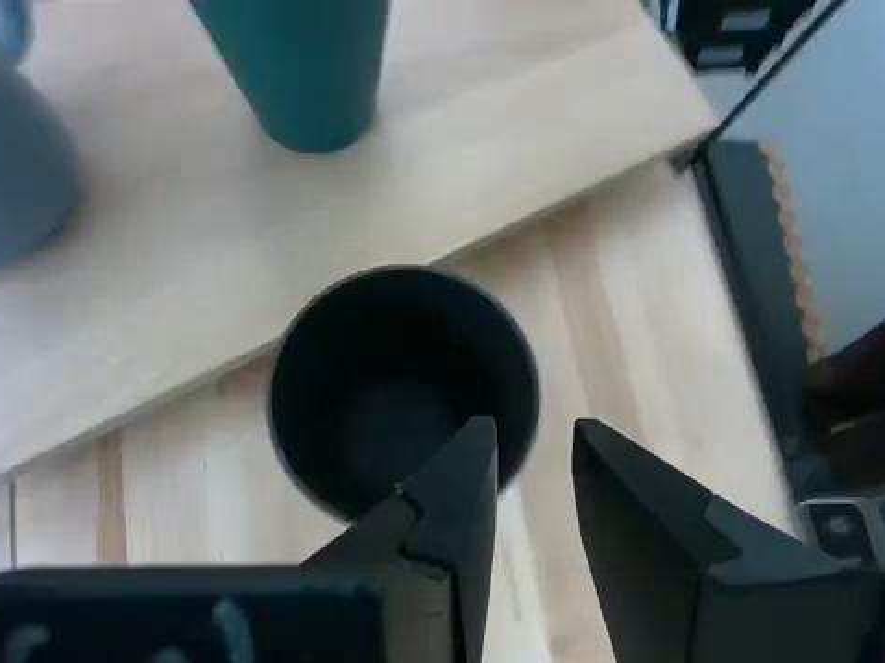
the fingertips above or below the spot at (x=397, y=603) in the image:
Above
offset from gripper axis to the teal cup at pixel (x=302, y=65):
Left: 75 millimetres and up: 75 millimetres
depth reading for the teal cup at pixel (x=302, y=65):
213 millimetres
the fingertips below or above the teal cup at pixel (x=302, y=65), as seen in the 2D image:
Below
